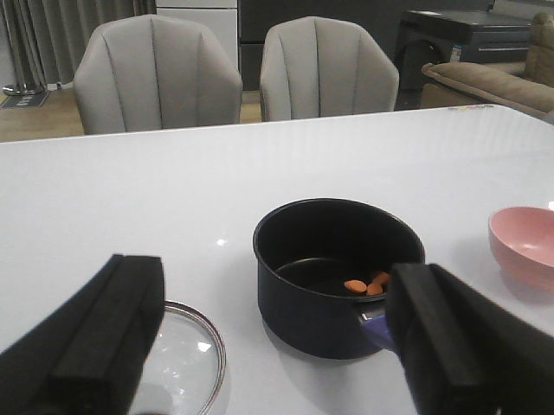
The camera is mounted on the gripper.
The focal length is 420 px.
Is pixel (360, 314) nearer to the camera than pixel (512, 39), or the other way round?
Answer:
Pretty sure it's pixel (360, 314).
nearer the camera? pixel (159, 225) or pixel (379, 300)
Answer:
Pixel (379, 300) is closer to the camera.
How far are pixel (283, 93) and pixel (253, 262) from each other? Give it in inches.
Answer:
It's about 36.2 in.
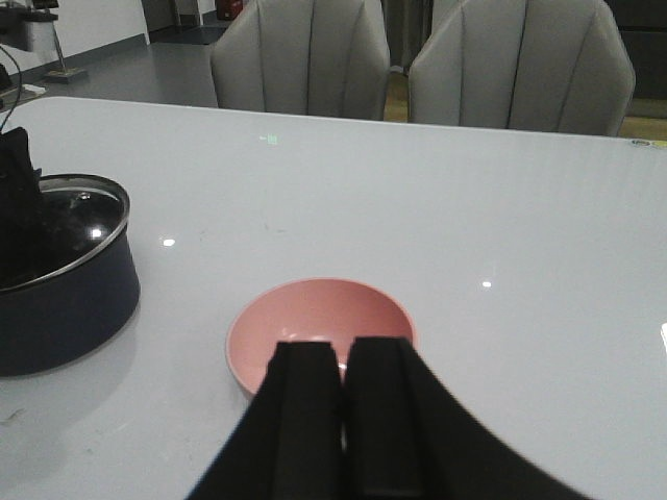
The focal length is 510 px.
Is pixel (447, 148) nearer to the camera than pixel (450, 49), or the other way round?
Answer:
Pretty sure it's pixel (447, 148).
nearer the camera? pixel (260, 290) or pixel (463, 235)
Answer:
Pixel (260, 290) is closer to the camera.
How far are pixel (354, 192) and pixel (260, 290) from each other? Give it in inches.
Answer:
It's about 9.1 in.
